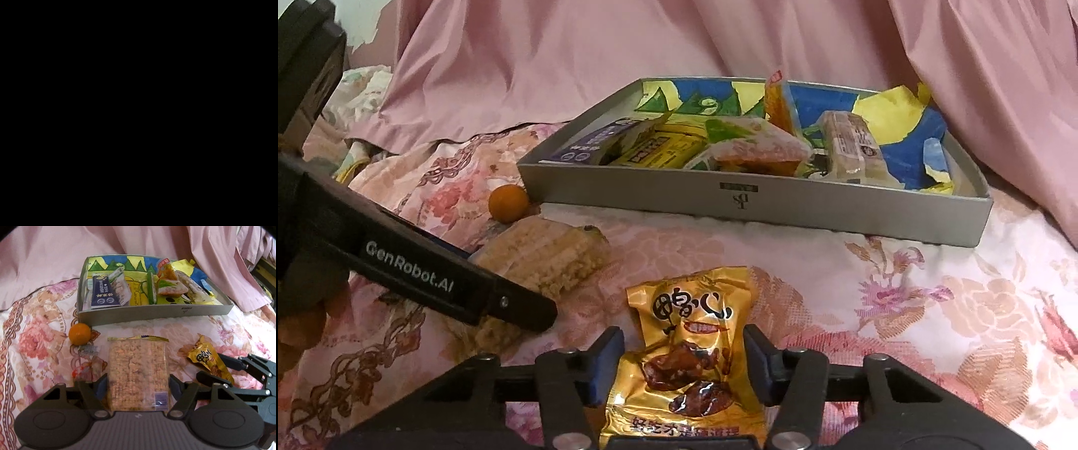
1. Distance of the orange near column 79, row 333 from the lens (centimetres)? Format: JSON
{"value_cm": 16.1}
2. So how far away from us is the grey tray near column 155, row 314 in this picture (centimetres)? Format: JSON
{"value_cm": 20.6}
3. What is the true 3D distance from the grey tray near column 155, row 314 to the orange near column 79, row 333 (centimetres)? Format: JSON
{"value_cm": 12.2}
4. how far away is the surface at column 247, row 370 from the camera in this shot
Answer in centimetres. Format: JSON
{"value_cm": 14.3}
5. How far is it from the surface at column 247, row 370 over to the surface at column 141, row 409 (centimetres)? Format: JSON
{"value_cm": 17.0}
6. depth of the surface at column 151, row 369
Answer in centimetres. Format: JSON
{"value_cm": 13.3}
